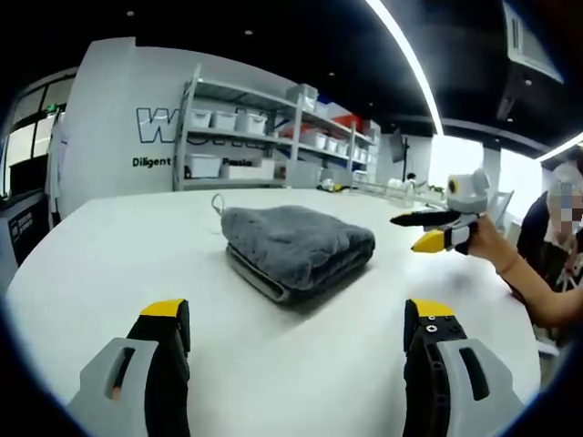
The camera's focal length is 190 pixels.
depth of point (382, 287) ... 0.23 metres
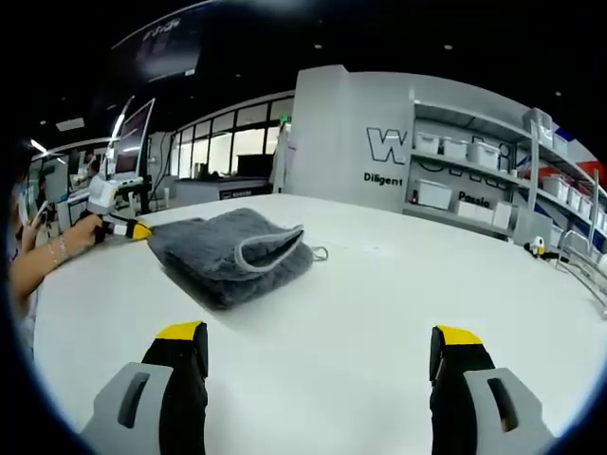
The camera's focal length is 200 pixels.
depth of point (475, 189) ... 1.89 metres
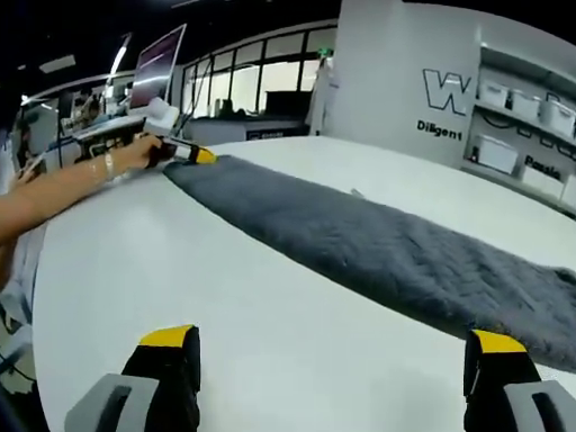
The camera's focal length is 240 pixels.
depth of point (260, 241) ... 0.25 metres
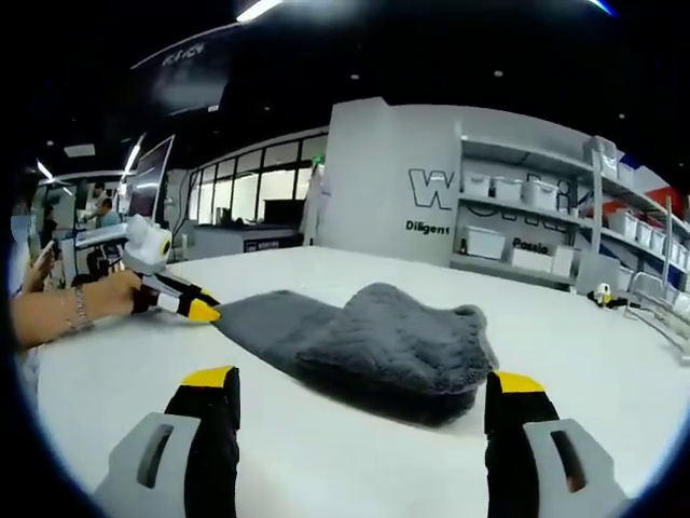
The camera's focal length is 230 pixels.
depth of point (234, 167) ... 4.36 metres
